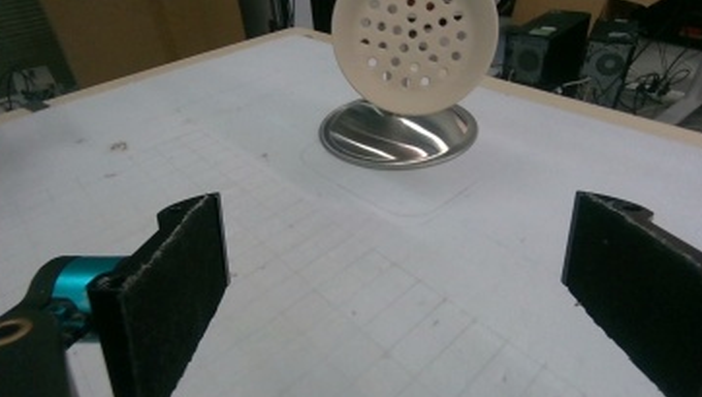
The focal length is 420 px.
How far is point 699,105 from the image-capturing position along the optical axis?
64.79 inches

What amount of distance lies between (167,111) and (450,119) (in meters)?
0.314

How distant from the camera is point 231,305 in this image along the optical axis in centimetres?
24.4

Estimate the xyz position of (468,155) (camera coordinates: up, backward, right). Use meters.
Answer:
(0.036, -0.356, 0.099)

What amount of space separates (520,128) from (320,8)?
3.995 feet

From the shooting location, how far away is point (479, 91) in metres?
0.456

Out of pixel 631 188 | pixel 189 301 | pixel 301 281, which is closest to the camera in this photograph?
pixel 189 301

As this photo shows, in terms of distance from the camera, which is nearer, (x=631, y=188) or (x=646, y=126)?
(x=631, y=188)

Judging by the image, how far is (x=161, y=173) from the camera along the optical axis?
0.369 meters

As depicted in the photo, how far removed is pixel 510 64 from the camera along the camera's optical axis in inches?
64.96

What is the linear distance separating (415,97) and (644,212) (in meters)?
0.278

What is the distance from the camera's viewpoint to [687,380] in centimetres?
6.6

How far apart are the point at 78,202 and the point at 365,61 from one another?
262 mm

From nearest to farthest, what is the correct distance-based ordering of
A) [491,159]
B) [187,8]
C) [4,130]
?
[491,159] → [4,130] → [187,8]

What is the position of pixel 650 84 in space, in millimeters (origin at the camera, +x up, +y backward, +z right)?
(502, -1835, 1314)

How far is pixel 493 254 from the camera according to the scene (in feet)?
0.856

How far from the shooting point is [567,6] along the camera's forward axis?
2282 millimetres

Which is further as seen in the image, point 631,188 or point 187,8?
point 187,8

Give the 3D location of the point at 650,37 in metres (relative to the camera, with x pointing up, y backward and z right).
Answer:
(0.915, -2.378, 1.703)

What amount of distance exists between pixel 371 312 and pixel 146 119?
366 mm

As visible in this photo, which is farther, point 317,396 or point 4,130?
point 4,130

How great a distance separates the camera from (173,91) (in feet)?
1.717

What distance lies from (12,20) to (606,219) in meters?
2.687
